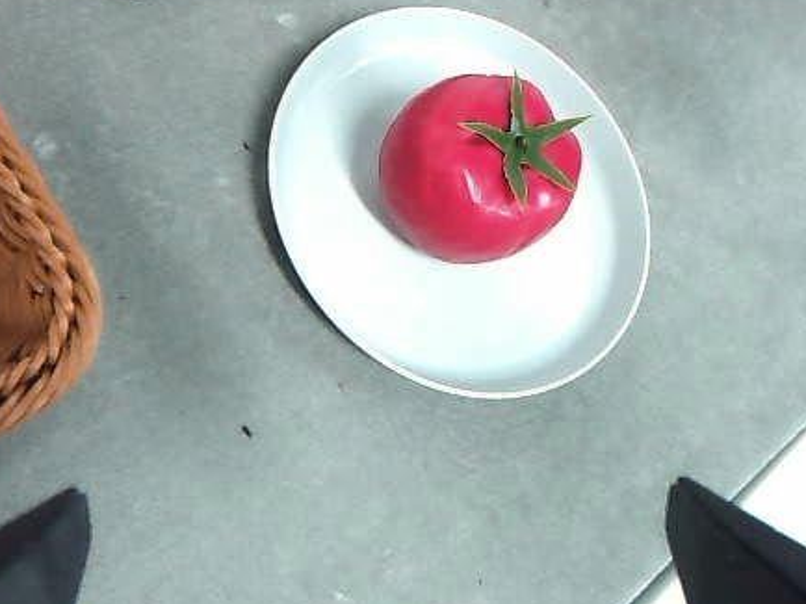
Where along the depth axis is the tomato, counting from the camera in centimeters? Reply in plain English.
I'd estimate 32.8 centimetres.
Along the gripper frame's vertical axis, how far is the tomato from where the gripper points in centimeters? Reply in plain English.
Target offset 0.6 centimetres up.
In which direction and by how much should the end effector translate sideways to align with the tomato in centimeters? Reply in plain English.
Just about 3.8 centimetres right.
